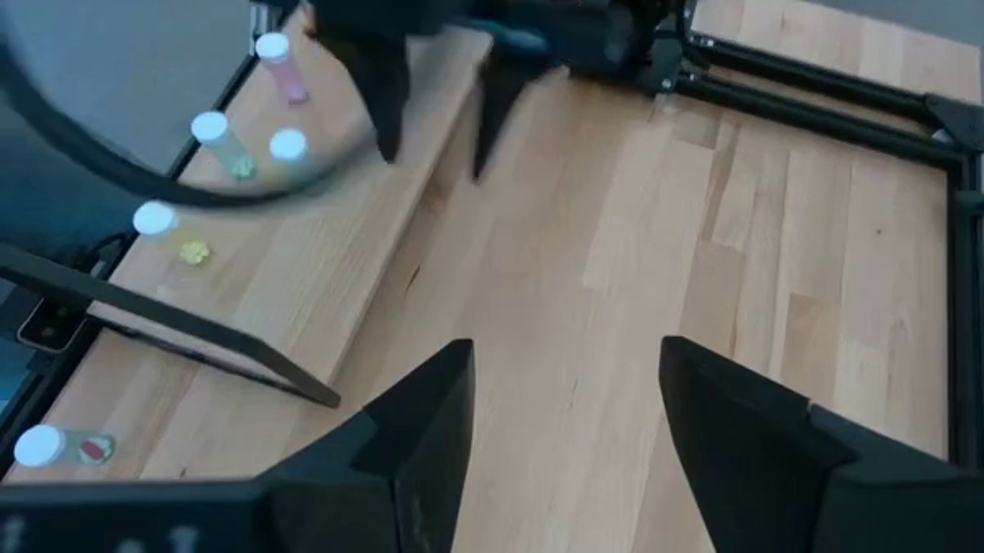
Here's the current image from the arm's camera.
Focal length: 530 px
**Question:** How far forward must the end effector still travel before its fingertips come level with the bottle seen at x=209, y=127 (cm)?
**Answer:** Roughly 31.8cm.

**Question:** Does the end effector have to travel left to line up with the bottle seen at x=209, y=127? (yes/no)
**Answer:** yes

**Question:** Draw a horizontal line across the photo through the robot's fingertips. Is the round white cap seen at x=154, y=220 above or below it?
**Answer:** Above.

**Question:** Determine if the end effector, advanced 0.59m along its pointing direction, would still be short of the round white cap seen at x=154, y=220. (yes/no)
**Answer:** no

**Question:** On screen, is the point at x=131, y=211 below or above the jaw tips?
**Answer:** Above.

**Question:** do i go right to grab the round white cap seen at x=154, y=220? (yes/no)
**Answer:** no

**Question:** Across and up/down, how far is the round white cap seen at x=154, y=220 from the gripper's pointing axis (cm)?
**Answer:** 27.0cm to the left and 4.0cm down.

